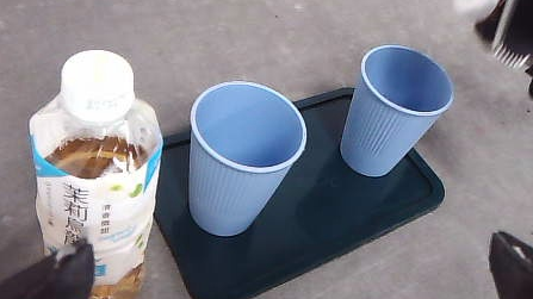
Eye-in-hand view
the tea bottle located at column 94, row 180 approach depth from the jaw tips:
127 millimeters.
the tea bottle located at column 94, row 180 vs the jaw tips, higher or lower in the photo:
Higher.
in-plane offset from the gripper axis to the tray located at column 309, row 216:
Right: 13 millimeters / down: 177 millimeters.
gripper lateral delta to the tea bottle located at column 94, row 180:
Left: 96 millimeters.
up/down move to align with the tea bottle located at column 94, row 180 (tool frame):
Down: 46 millimeters.
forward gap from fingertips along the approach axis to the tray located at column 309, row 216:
317 millimeters.
